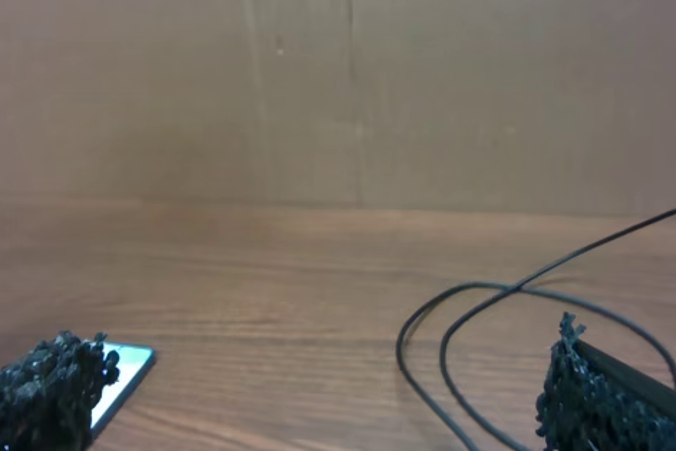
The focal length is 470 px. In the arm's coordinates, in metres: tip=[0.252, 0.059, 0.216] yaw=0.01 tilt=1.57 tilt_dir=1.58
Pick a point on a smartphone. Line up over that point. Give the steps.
Smartphone: at (135, 356)
Where the gripper would land: below the picture
Gap right in the picture ~ -0.197 m
Gap up in the picture ~ 0.248 m
Picture right, in the arm's axes = (cos(yaw), sin(yaw)) = (cos(0.01), sin(0.01)) = (1.000, 0.010)
Picture up, in the arm's axes = (-sin(yaw), cos(yaw)) = (-0.010, 1.000)
Move = gap right * picture right + gap up * picture up = -0.197 * (1.000, 0.010) + 0.248 * (-0.010, 1.000) = (-0.199, 0.246) m
Goal = tip + move = (0.252, 0.059) + (-0.199, 0.246) = (0.053, 0.305) m
Distance to move = sqrt((-0.199)**2 + 0.246**2) = 0.316 m
Lined up to begin with (within 0.02 m)? 0.316 >= 0.02, so no
